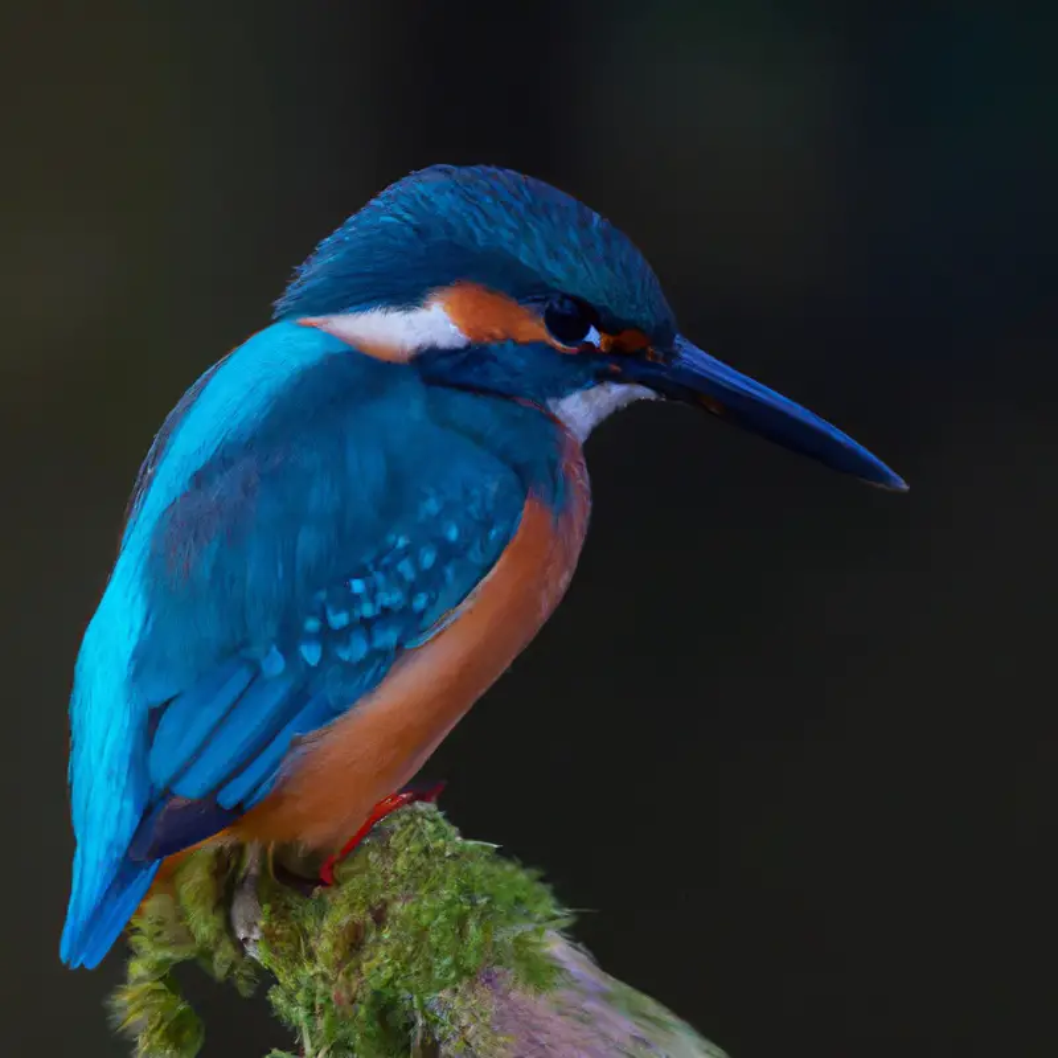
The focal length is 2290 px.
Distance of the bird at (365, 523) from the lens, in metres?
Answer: 0.302m
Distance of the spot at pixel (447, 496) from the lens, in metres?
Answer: 0.306m
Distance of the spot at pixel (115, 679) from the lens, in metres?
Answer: 0.295m
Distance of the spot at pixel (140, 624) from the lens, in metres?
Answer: 0.295m
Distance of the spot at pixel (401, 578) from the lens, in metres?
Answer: 0.303m
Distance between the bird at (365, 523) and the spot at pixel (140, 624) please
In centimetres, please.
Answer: 3.2cm
